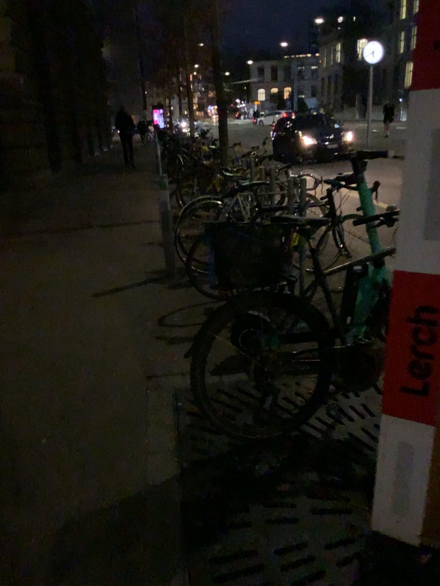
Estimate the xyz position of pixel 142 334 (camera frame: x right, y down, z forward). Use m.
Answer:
(-0.53, 0.33, 3.37)

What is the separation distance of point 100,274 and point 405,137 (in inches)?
145

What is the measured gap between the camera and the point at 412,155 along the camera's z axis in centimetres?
133

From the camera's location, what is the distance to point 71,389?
8.93 feet

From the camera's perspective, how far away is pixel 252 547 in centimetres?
172

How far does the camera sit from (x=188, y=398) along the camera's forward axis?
8.58 feet

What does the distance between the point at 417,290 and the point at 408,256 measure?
0.11 meters

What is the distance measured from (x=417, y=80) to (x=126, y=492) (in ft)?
5.85

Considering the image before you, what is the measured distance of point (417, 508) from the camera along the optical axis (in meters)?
1.67

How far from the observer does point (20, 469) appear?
209cm

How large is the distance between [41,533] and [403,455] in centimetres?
132

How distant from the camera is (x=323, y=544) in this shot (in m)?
1.72

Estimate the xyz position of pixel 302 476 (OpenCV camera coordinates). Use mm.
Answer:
(353, 802, 2051)

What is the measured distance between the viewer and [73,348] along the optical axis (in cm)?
321

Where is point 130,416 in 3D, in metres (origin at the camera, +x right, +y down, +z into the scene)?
(-0.45, 0.66, 2.47)

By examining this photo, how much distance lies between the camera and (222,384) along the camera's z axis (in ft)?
8.56

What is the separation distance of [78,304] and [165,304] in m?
0.72

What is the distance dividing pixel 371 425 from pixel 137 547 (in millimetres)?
1245
